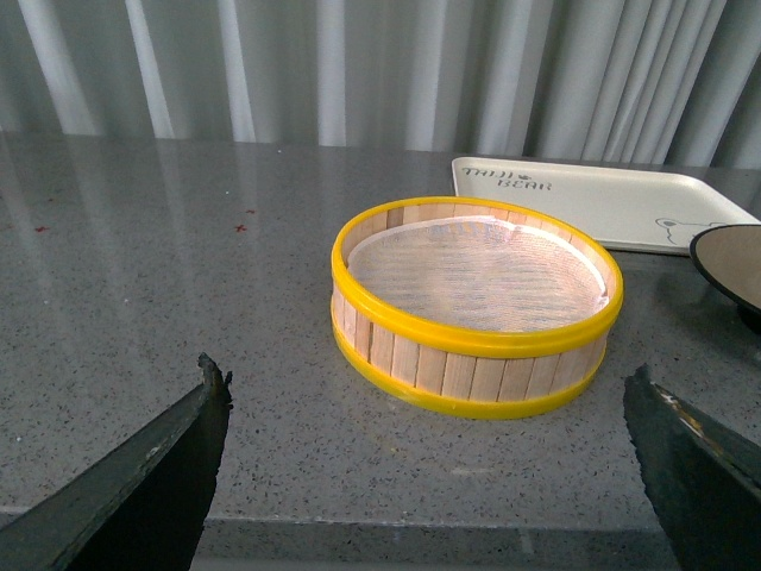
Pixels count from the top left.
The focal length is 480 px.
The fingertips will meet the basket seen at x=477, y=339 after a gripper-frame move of 4.8 centimeters to the right, 9.1 centimeters down and 14.6 centimeters forward.
